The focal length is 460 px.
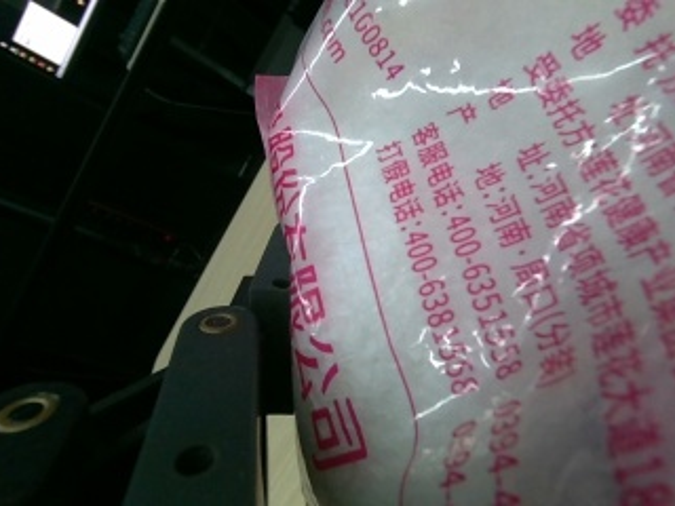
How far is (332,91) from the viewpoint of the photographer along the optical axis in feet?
0.303

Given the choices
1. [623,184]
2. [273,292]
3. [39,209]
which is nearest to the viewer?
[623,184]

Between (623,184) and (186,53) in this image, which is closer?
(623,184)

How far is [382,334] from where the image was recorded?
0.246 ft

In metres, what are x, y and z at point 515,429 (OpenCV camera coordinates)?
(0.025, 0.025, 0.063)

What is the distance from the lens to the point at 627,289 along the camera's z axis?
6.2cm

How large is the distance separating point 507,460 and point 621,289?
0.095ft

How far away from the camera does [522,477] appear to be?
6.1cm

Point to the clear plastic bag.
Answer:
(570,235)

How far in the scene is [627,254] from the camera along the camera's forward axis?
2.50 inches

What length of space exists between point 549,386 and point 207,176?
68.14 inches

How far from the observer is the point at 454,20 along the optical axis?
81 mm

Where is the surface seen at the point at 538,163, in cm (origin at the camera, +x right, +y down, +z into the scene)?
(3.3, -1.5, 7.4)

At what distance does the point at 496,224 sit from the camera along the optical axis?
7.4cm

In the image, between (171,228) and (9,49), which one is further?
(171,228)

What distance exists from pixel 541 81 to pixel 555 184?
1.9 centimetres

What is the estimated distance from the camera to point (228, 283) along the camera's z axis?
44.6 centimetres

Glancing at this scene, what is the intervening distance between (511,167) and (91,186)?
3.711ft
